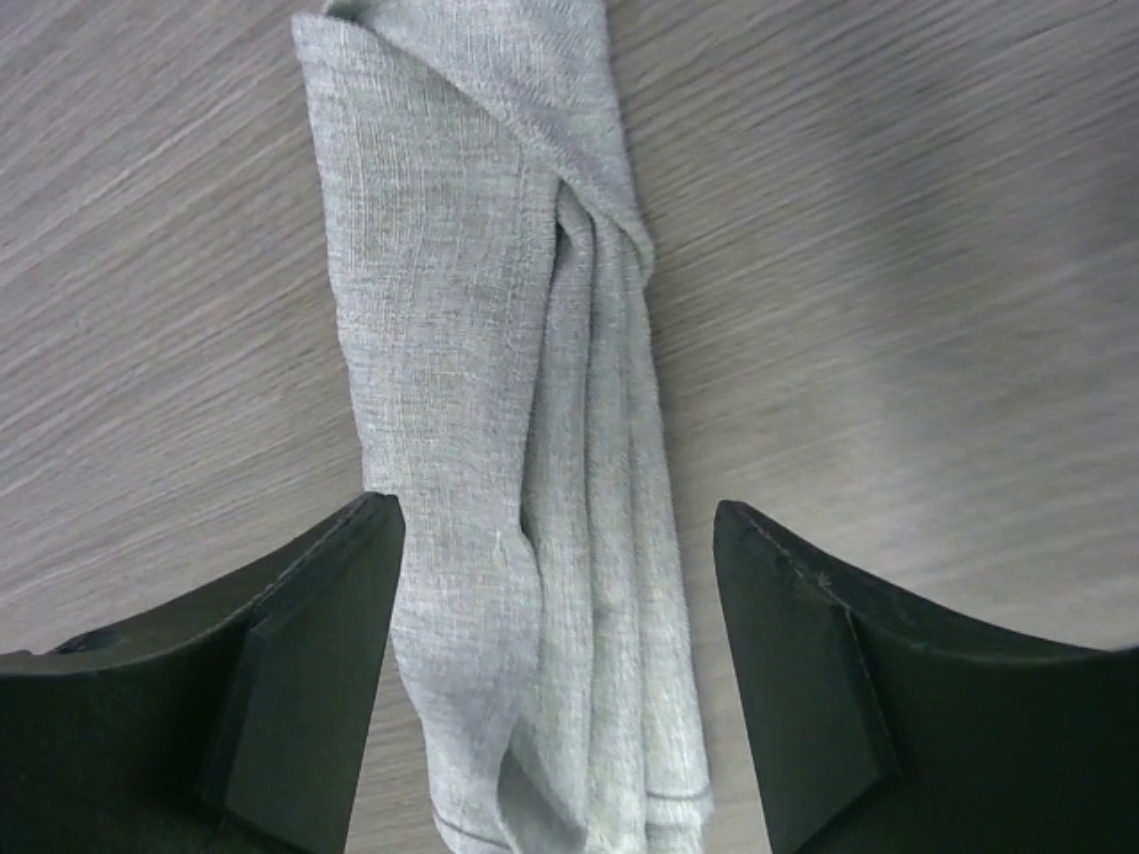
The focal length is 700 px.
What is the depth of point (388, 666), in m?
0.246
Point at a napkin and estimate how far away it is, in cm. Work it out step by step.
Position in the image: (481, 356)
Endpoints: (362, 450), (658, 405)
Apparent size = √((658 − 362)² + (450 − 405)²) = 299 px
True size ≈ 8.2 cm
Distance = focal length × true size ÷ apparent size = 700 × 8.2 ÷ 299 = 19.2 cm
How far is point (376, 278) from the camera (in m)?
0.182
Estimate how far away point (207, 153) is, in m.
0.206
